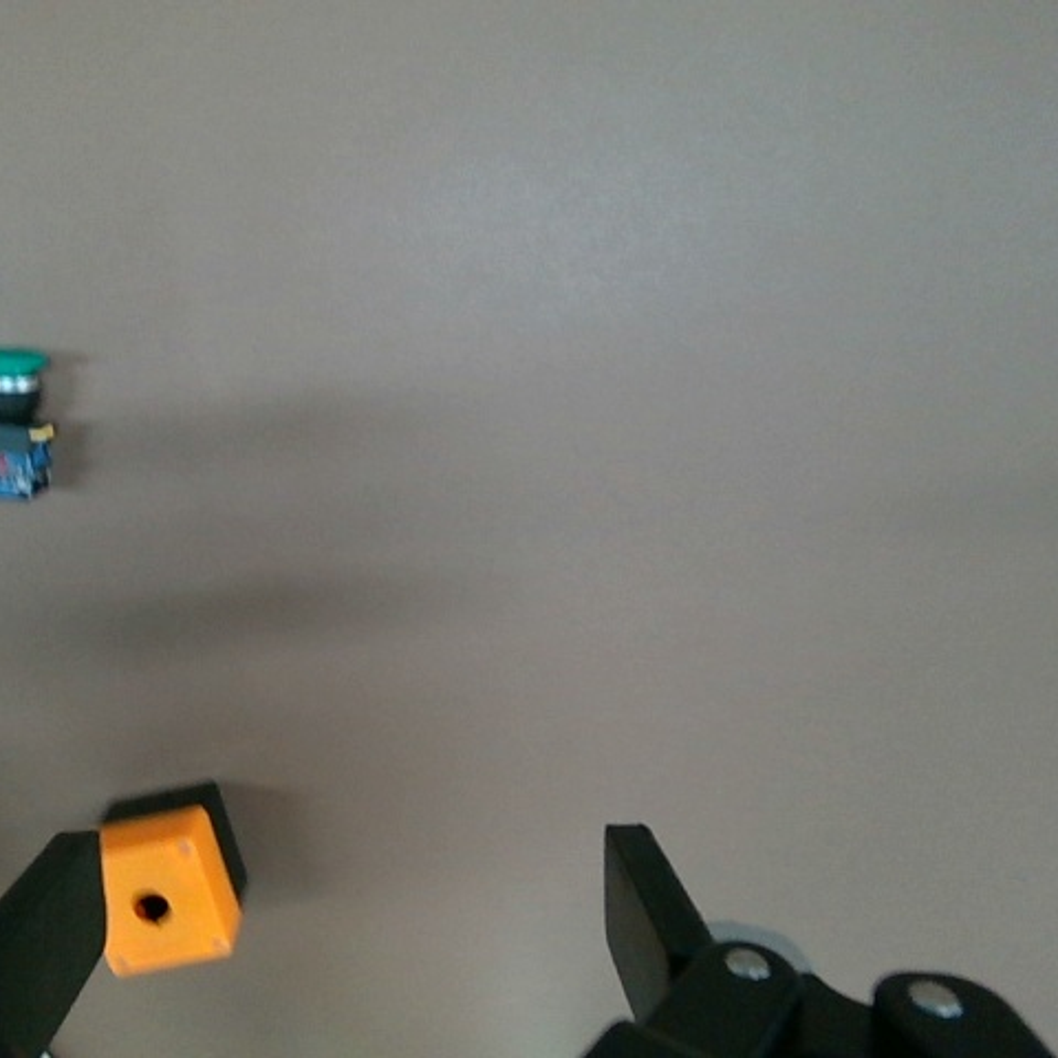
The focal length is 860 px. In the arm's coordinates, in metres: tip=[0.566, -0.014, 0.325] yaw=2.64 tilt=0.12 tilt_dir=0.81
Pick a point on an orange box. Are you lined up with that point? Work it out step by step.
Orange box: pixel (173, 904)
Going straight down, the gripper lands at: (402, 504)
Offset right in the picture ≈ -0.132 m
Offset up in the picture ≈ -0.216 m
Picture right, in the arm's axes = (cos(yaw), sin(yaw)) = (cos(2.64), sin(2.64)) = (-0.877, 0.481)
Picture up, in the arm's axes = (-sin(yaw), cos(yaw)) = (-0.481, -0.877)
Move = offset right × picture right + offset up × picture up = -0.132 × (-0.877, 0.481) + (-0.216) × (-0.481, -0.877) = (0.220, 0.126) m
Goal = tip + move = (0.566, -0.014) + (0.220, 0.126) = (0.786, 0.112) m
Distance to move = √(0.220² + 0.126²) = 0.254 m
Lined up (within 0.02 m)? 0.254 ≥ 0.02, so no
